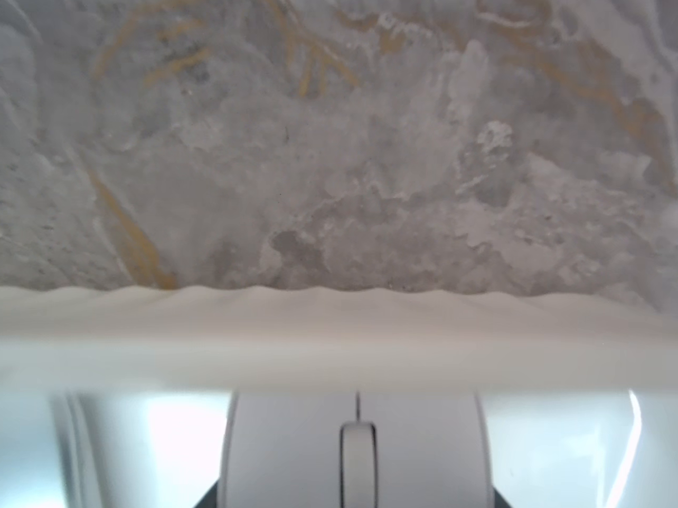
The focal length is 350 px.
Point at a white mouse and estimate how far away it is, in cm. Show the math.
Location: (355, 498)
Edge pixels: (218, 501), (493, 501)
Size in pixels = 493 - 218 = 275 px
Physical size ~ 5.4 cm
Depth = focal length * physical size / size in pixels = 350 * 5.4 / 275 = 6.9 cm
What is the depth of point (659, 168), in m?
0.10
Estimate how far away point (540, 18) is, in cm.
8.9
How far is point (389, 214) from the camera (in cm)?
10.0
